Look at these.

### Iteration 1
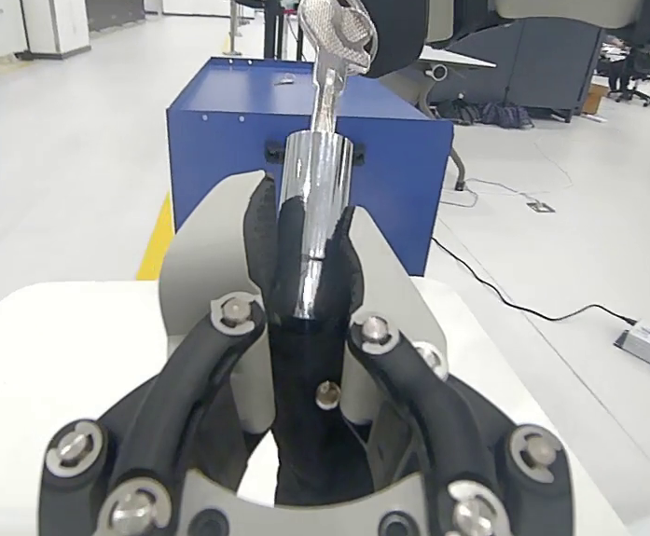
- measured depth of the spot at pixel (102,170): 7.9ft
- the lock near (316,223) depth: 0.4ft
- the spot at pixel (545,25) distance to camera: 12.0ft

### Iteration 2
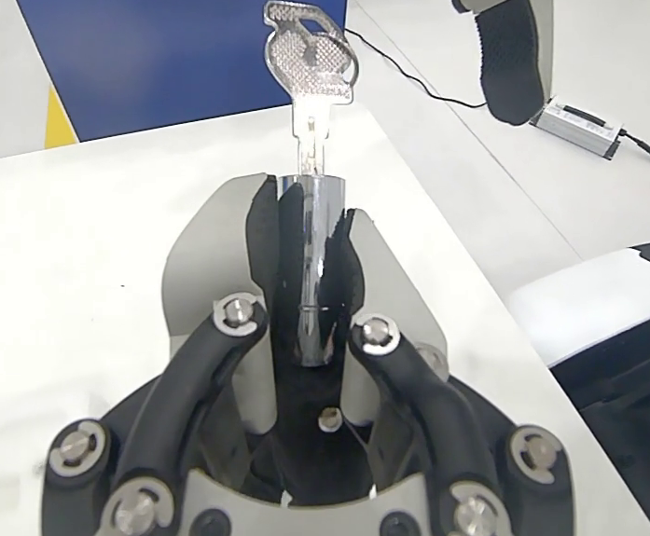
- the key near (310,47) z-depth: 0.4ft
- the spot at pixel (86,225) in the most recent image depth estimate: 1.5ft
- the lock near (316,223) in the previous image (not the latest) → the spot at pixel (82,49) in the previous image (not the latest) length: 23.8ft
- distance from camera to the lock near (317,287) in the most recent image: 0.4ft
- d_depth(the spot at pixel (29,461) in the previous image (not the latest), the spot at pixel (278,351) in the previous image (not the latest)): 0.8ft
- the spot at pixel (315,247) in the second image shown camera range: 0.4ft
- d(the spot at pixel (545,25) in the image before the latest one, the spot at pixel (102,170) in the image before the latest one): 12.2ft
